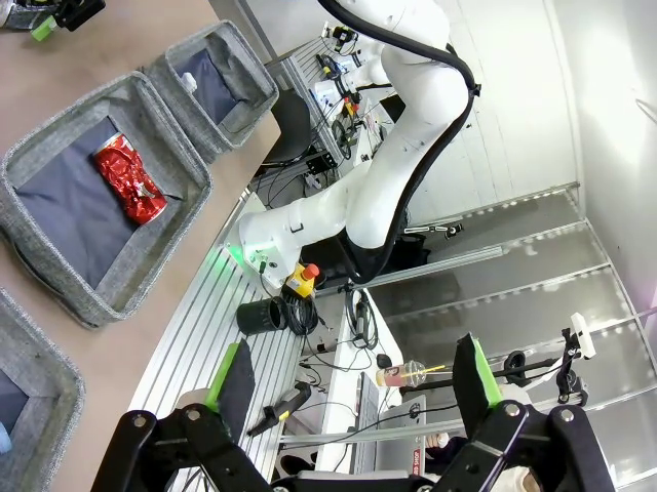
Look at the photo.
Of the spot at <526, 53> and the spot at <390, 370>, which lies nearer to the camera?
The spot at <390, 370>.
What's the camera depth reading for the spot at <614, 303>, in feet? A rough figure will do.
Approximately 7 ft.
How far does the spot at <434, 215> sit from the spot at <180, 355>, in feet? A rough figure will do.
Approximately 12 ft.
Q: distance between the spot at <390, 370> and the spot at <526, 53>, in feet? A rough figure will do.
Approximately 10 ft.
